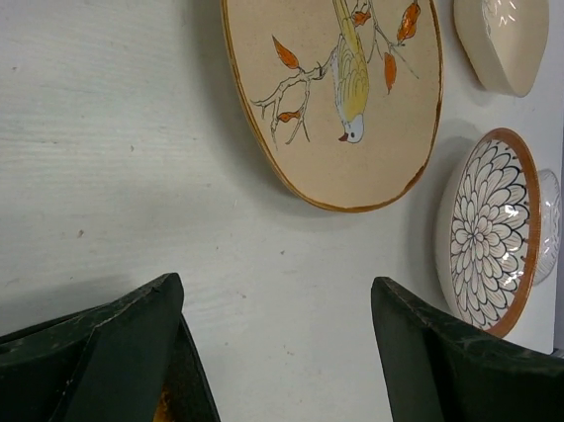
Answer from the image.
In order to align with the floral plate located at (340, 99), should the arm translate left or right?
right
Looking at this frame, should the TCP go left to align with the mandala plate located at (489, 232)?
no
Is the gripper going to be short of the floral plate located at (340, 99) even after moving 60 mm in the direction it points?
yes
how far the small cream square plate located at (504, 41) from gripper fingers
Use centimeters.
about 41.4 cm
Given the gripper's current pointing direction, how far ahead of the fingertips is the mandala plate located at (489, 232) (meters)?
about 0.190 m
